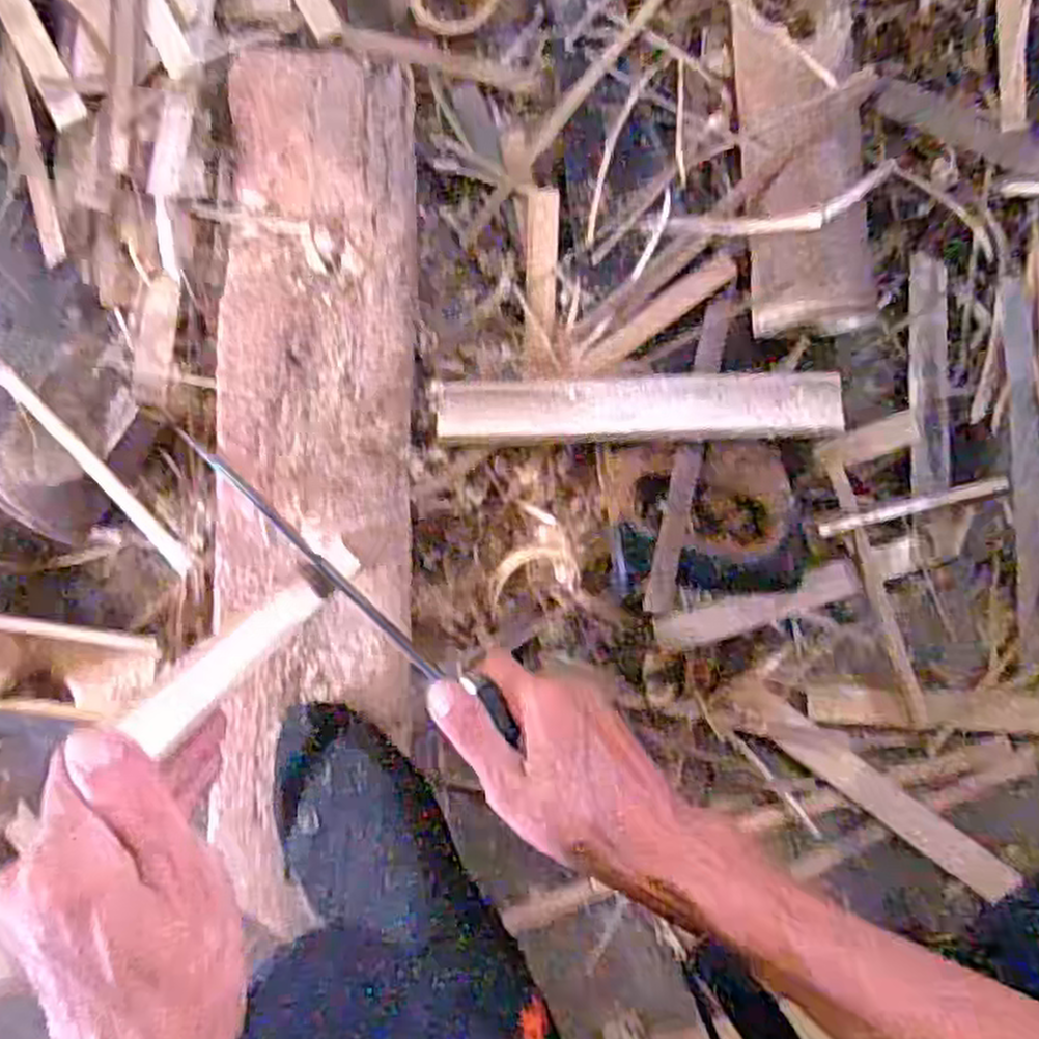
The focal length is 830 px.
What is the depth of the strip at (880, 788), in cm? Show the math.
Endpoints: (731, 686), (1010, 889)
Real span ≈ 21.8 cm
Span in pixels = sqrt((1010 - 731)^2 + (889 - 686)^2) = 345 px
Distance from the camera = focal length * real span / span in pixels = 830 * 21.8 / 345 = 52.4 cm
